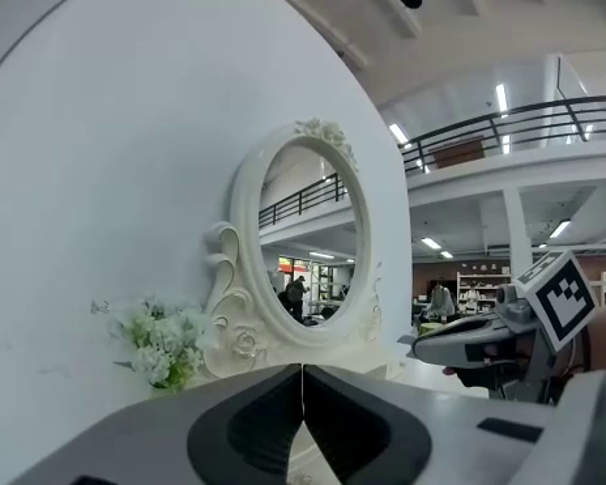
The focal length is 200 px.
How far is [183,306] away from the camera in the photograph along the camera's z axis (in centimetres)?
26.4

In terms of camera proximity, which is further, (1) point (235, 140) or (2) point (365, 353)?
(2) point (365, 353)

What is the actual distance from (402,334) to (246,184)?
1.090 meters

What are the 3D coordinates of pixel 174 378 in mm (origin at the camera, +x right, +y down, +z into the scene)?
(-184, 187, 211)

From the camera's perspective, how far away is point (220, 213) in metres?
0.425

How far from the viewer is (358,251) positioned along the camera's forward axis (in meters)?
0.749

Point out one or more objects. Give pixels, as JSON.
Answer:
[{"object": "mirror", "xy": [304, 237]}]

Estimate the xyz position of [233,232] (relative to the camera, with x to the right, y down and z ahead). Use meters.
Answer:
(-0.136, -0.022, 0.376)

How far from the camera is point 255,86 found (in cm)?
53.2

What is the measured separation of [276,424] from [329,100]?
102.9 centimetres

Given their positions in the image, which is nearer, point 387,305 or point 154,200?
point 154,200

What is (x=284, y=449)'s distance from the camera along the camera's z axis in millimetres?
70

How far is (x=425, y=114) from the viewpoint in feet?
10.676

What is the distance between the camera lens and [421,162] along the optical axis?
323.4 centimetres

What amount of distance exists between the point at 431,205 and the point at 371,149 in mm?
2734

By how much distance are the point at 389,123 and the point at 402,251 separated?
3.863m

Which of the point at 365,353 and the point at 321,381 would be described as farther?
the point at 365,353

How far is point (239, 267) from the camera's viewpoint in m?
0.384
